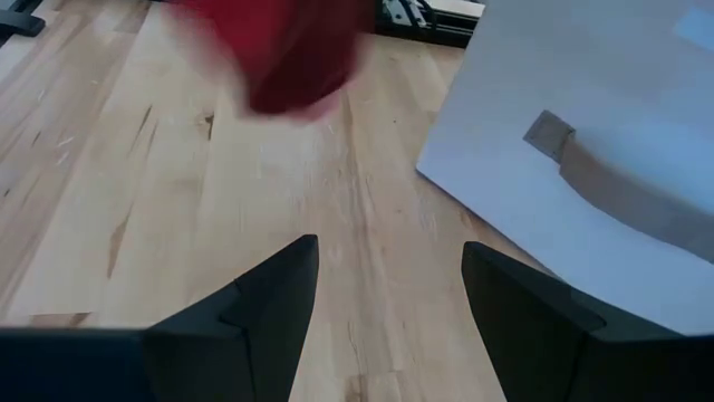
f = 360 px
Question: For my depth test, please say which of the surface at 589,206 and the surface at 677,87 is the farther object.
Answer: surface at 589,206

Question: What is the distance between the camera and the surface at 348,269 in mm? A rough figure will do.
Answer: 257

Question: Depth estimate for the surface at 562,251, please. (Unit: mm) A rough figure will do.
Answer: 271

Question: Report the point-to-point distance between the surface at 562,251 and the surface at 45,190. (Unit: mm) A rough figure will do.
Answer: 372

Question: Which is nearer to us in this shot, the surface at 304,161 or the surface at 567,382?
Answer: surface at 567,382

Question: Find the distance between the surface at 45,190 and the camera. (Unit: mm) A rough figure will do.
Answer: 244

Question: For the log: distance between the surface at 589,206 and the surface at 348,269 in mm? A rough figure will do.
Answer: 168

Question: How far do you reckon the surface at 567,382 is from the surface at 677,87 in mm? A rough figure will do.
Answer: 191

